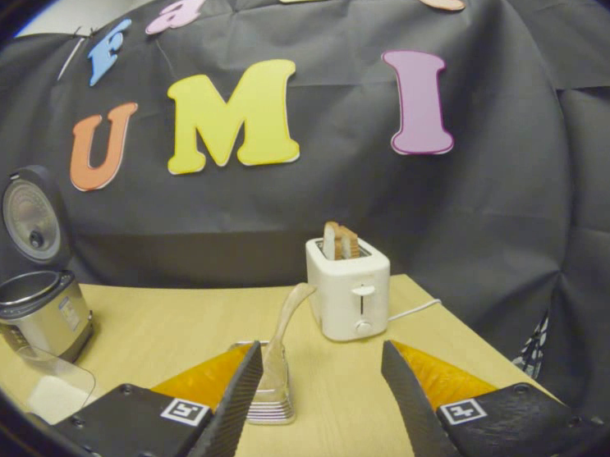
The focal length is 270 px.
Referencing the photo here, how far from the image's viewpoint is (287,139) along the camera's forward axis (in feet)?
1.95

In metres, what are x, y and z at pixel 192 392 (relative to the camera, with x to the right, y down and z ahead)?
(-0.044, 0.069, 0.077)

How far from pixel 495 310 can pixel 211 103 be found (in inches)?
38.22

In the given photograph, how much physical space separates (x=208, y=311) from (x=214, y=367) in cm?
52.4

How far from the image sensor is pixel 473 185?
0.56 metres

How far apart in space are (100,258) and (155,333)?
0.43m

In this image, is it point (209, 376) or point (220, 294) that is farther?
point (220, 294)

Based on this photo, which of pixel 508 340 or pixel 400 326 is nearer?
pixel 400 326

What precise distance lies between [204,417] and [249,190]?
0.60 metres

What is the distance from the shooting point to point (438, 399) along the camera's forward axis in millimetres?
68

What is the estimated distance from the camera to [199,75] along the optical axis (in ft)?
1.93

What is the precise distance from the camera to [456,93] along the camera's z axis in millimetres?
507

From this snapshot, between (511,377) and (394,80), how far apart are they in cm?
71.4

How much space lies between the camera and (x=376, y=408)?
26.8cm

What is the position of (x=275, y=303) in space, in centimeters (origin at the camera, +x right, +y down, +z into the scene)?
(-6.9, 19.5, 59.9)

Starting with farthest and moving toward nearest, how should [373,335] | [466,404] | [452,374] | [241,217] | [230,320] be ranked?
1. [241,217]
2. [230,320]
3. [373,335]
4. [452,374]
5. [466,404]

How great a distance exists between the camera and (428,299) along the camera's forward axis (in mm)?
546

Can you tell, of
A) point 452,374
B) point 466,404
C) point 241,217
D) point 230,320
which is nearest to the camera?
point 466,404

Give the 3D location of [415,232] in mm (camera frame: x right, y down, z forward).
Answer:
(269, 7, 625)

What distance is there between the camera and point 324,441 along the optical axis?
0.22m

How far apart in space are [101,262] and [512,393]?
38.23 inches

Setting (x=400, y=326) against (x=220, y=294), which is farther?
(x=220, y=294)

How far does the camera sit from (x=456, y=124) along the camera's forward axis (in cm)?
52.9
